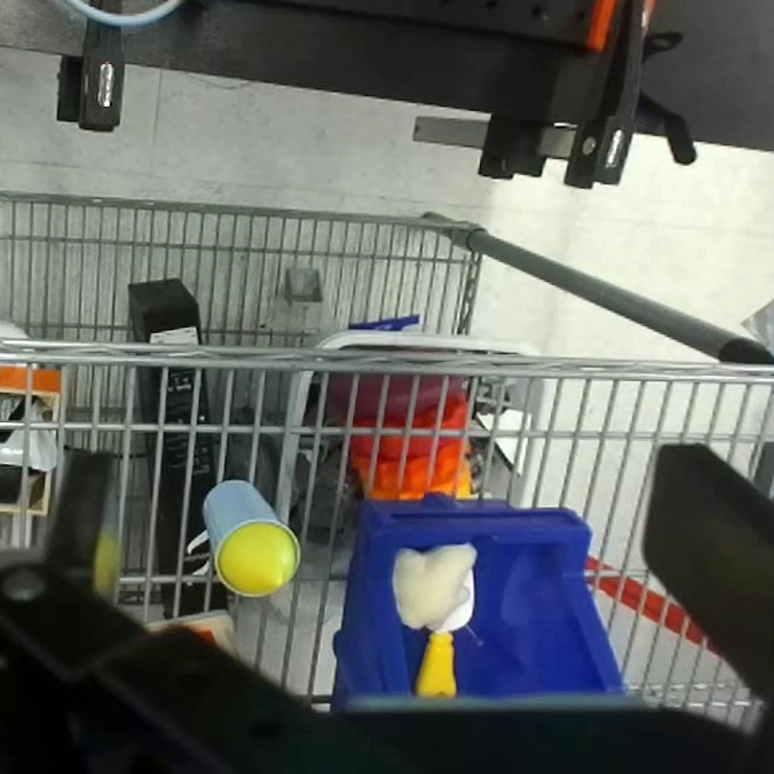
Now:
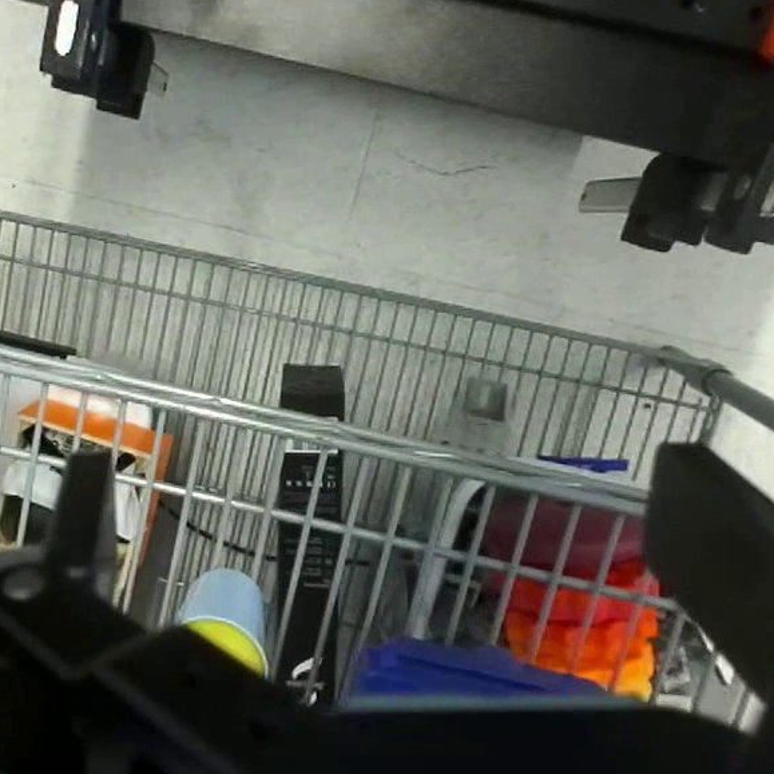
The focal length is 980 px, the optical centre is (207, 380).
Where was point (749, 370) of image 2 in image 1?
[491, 222]
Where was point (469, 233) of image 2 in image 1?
[261, 140]
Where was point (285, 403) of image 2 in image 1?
[141, 321]
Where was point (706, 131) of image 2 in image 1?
[550, 103]
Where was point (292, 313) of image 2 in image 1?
[116, 236]
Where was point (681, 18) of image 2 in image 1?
[533, 24]
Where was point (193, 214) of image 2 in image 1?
[7, 155]
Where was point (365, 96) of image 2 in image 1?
hidden
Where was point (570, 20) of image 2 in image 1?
[455, 30]
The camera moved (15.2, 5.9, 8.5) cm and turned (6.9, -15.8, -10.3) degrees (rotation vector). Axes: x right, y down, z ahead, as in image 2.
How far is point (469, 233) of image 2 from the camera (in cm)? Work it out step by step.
In image 1: (261, 140)
Lens distortion: small
Corrected for the turn = (261, 140) rotated by (-6.9, 15.8, 10.3) degrees = (572, 290)
Disparity in x = 572 - 469 = 103 px
Pixels from centre = 572 - 207 = 365 px
Depth = (focal length × move right - pixels from centre × move ahead) / disparity = (980 × 15.2 - 365 × 8.5) / 103 = (14896 - 3102.5) / 103 = 11793.5 / 103 = 114.5 cm
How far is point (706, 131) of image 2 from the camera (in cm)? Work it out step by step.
In image 1: (550, 103)
Lens distortion: small
Corrected for the turn = (550, 103) rotated by (-6.9, 15.8, 10.3) degrees = (923, 294)
Disparity in x = 923 - 706 = 217 px
Pixels from centre = 923 - 207 = 716 px
Depth = (focal length × move right - pixels from centre × move ahead) / disparity = (980 × 15.2 - 716 × 8.5) / 217 = (14896 - 6086) / 217 = 8810 / 217 = 40.6 cm
